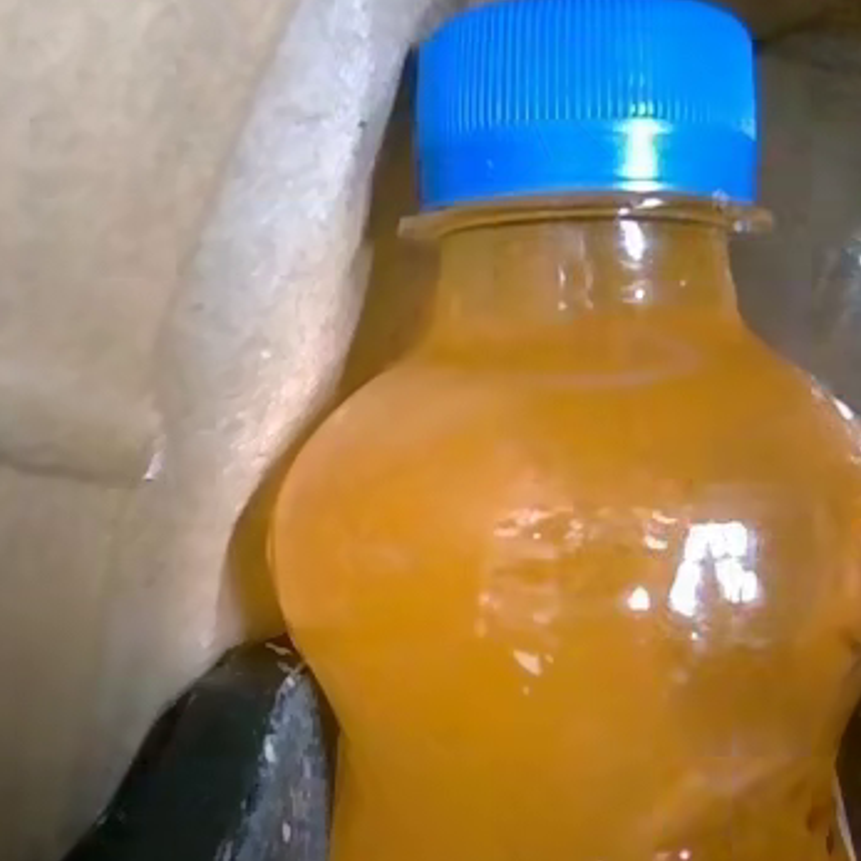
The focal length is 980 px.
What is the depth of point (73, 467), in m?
0.066
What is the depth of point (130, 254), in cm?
6.5
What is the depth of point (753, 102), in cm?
8.8
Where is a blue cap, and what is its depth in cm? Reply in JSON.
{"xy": [596, 88], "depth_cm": 7.8}
